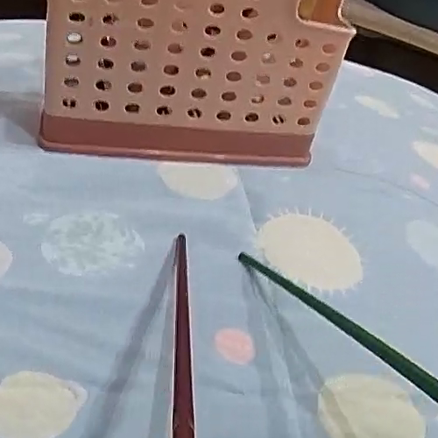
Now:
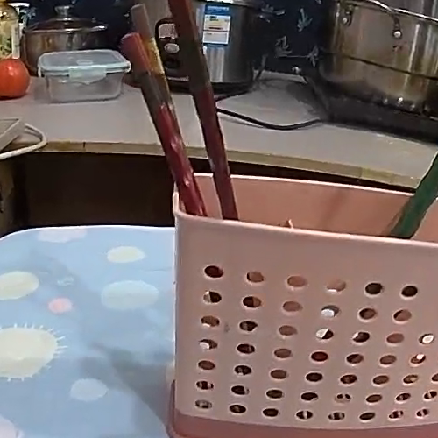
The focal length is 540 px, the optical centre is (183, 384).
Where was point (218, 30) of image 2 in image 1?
out of view
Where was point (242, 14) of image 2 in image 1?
out of view
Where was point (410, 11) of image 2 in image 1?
out of view
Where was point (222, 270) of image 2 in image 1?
out of view
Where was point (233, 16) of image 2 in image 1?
out of view
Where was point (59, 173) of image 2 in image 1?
out of view
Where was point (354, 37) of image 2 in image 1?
out of view
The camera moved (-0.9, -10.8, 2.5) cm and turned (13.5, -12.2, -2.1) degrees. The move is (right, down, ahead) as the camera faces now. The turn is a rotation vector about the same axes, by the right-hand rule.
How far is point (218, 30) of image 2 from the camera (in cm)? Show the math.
Same point in image 1: out of view, so can't triangulate
Depth ≈ 77.8 cm
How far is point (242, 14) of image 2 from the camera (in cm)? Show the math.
Same point in image 1: out of view, so can't triangulate
Depth ≈ 77.5 cm
